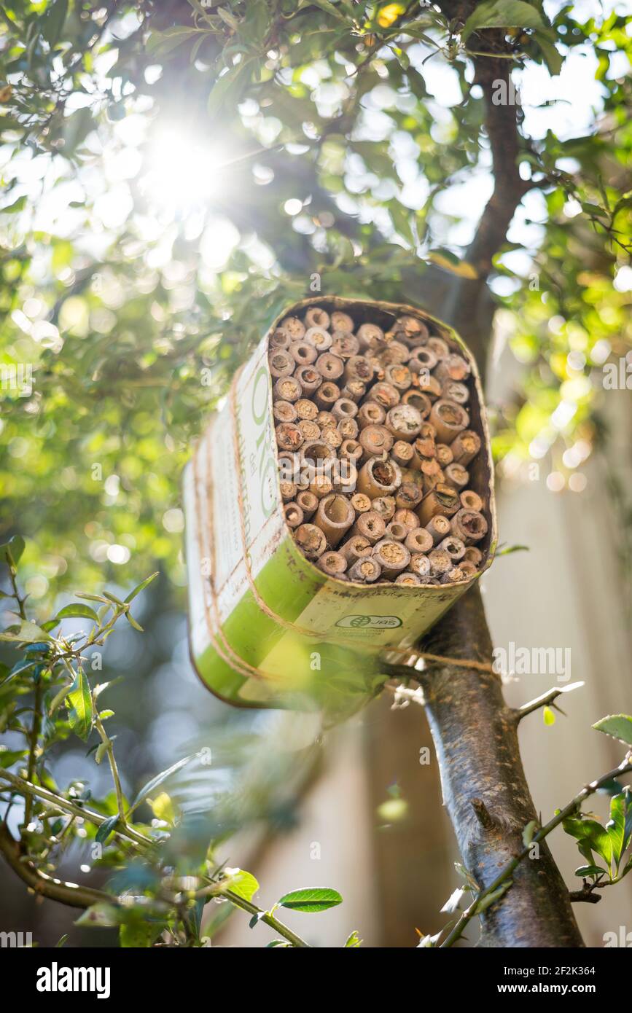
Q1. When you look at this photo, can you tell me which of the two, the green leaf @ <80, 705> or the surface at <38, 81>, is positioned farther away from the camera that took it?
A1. the surface at <38, 81>

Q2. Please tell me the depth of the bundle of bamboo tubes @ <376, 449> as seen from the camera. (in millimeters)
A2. 619 millimeters

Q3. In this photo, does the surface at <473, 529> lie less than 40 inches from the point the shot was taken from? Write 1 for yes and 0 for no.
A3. 1

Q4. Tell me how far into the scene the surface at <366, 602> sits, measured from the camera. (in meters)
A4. 0.586 meters

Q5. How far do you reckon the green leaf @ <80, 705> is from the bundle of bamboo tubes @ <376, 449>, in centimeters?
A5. 19.4 centimeters

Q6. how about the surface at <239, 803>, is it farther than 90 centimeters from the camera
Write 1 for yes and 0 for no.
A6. 0

